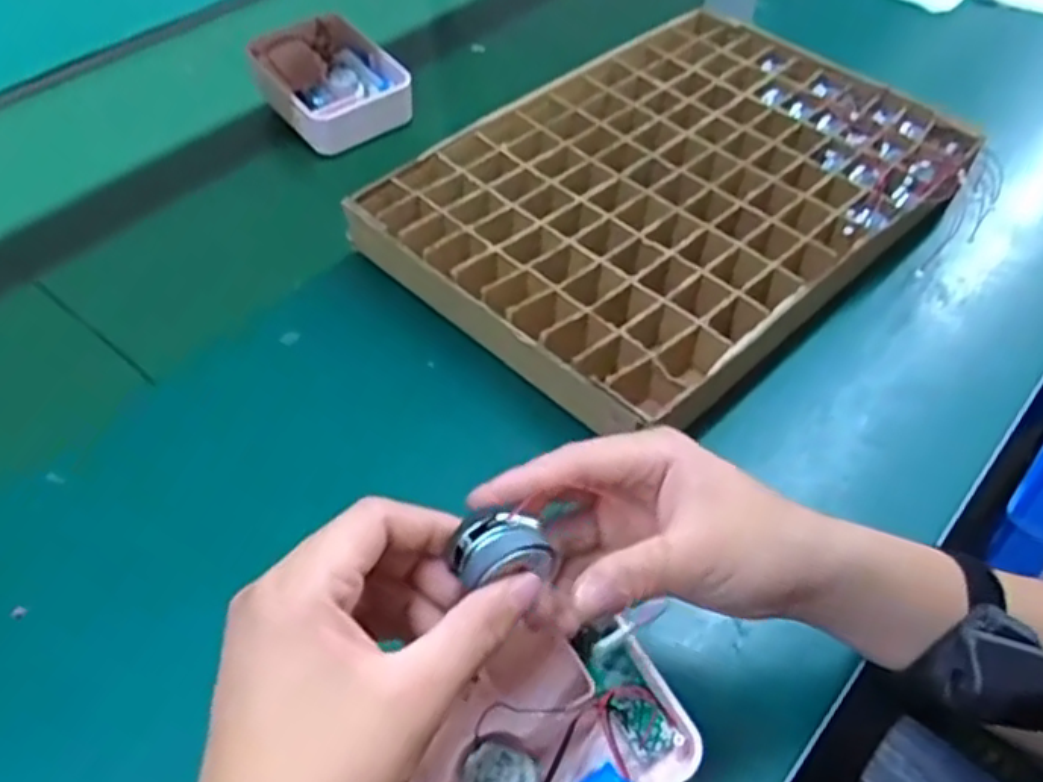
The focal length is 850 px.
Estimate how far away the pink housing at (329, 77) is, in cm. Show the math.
Opposite edges: (274, 111), (393, 57)
Actual size ≈ 11.3 cm
Apparent size = √((393 - 274)² + (111 - 57)²) = 131 px
Depth = focal length × actual size / apparent size = 850 × 11.3 / 131 = 73.3 cm
